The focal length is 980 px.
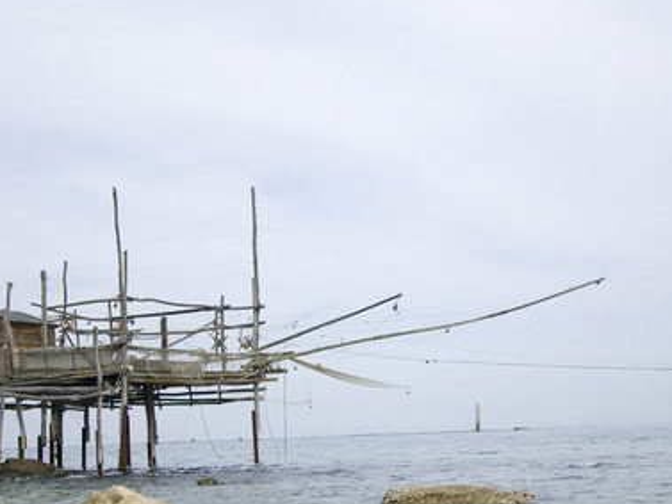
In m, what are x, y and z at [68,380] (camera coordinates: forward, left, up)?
(3.57, 0.96, -0.47)

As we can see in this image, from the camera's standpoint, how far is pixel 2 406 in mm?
3614

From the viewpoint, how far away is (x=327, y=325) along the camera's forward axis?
10.2ft

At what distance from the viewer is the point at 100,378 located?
11.5 feet

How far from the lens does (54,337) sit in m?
3.22

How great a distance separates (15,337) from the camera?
320 centimetres

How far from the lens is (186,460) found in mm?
2952

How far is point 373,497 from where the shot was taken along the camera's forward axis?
3084 millimetres

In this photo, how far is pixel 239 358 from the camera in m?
3.22

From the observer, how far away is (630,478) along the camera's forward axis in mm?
3310
